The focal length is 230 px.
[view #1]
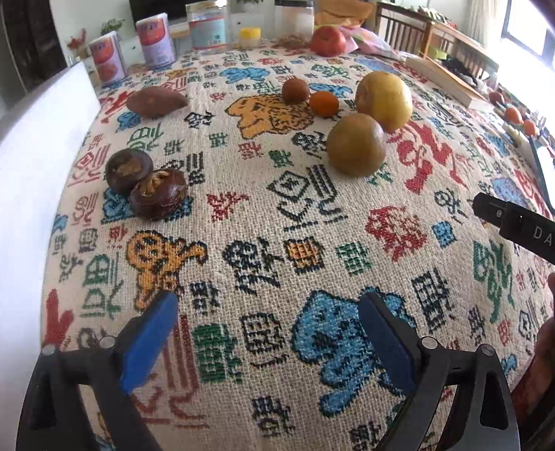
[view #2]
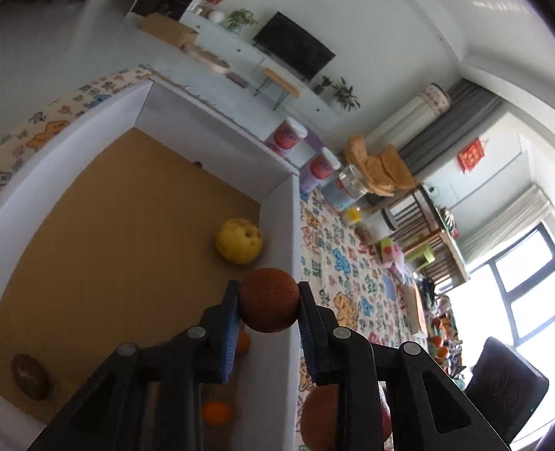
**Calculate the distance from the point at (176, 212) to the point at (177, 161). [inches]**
4.2 in.

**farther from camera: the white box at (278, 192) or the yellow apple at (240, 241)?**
The white box.

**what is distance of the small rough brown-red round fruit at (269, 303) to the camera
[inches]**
4.1 in.

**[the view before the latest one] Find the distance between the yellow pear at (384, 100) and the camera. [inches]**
6.9 in.

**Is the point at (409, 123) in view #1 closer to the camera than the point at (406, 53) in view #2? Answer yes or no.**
Yes.

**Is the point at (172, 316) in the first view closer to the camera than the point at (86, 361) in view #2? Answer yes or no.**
Yes.

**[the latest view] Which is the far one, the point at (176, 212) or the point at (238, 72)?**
The point at (238, 72).

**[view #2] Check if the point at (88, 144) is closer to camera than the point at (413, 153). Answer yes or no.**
Yes.

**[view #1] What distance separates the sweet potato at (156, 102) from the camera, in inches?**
8.3 in.

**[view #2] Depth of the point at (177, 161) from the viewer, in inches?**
14.3 in.

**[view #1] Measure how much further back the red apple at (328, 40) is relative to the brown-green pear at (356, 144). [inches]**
7.0 in.

